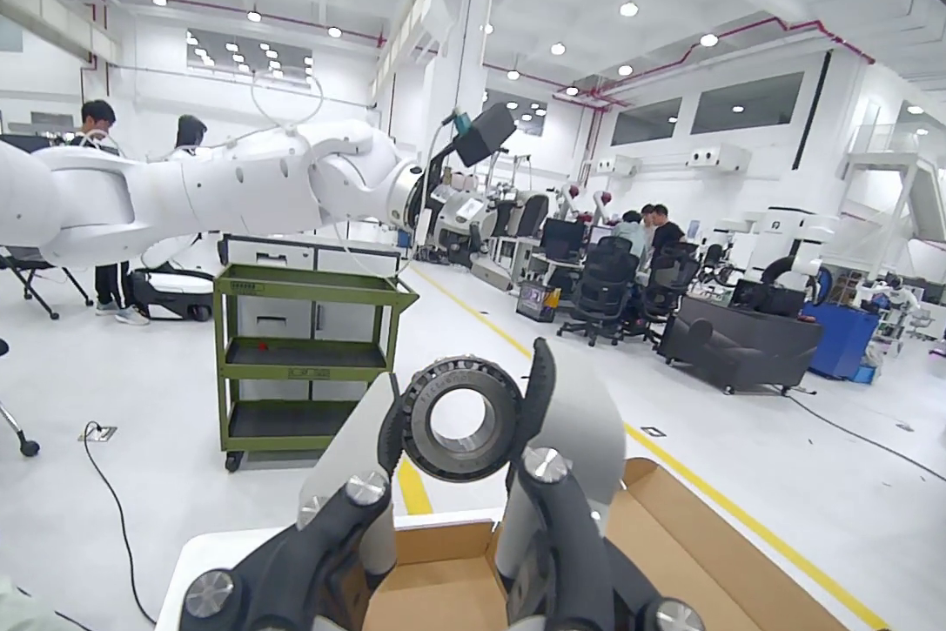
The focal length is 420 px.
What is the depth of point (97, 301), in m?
3.16
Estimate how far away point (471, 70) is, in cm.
425.3
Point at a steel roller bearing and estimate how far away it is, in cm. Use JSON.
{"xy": [473, 458], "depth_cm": 12.0}
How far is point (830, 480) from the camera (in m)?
2.07
